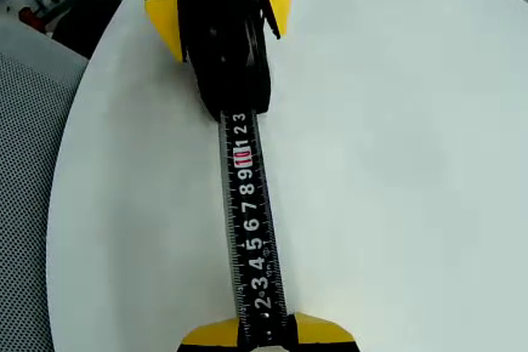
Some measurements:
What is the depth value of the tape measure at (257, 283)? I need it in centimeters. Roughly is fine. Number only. 12
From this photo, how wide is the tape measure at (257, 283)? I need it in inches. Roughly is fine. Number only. 1
